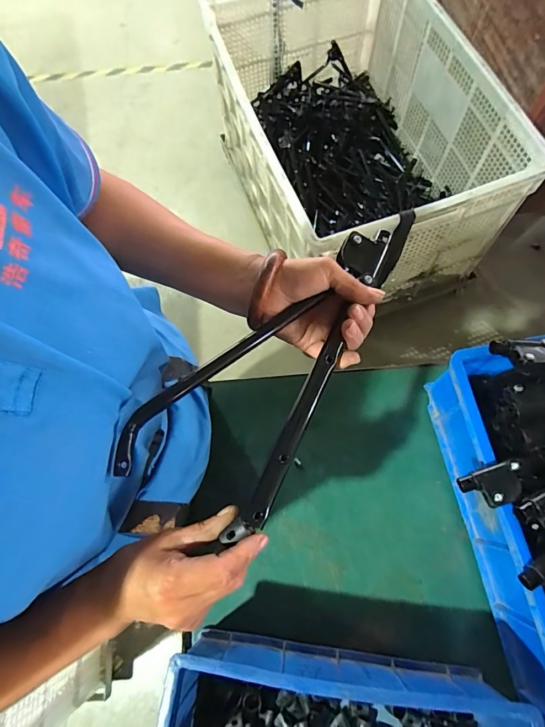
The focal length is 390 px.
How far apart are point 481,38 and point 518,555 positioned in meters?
1.596

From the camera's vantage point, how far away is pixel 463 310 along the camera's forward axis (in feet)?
5.096

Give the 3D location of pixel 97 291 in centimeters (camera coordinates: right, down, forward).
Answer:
(-12.1, -4.9, 27.6)

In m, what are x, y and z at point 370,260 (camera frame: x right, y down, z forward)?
(0.095, -0.098, 0.380)

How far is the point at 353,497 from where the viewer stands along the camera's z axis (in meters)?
0.630

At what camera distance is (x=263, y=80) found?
5.406 feet

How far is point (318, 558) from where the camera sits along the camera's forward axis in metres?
0.600

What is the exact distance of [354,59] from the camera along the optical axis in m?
1.959

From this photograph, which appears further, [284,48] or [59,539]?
[284,48]

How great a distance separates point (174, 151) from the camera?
6.963 ft

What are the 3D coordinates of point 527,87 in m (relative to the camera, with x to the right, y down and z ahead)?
(0.724, -0.778, 1.132)

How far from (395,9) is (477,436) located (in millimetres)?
1691

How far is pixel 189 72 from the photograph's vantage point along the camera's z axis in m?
2.172

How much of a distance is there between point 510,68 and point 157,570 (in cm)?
157.6

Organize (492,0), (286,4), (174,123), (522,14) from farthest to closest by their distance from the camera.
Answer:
(174,123) > (286,4) > (492,0) > (522,14)

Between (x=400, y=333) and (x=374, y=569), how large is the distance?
112.5 cm

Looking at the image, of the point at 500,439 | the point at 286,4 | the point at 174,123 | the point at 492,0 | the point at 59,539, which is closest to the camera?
the point at 59,539

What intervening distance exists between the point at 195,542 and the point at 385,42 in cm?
196.2

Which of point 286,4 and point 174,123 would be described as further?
point 174,123

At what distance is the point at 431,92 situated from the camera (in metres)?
1.412

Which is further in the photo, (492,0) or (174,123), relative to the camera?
(174,123)

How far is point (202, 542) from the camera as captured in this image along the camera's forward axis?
12.06 inches

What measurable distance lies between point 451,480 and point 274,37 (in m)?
1.748
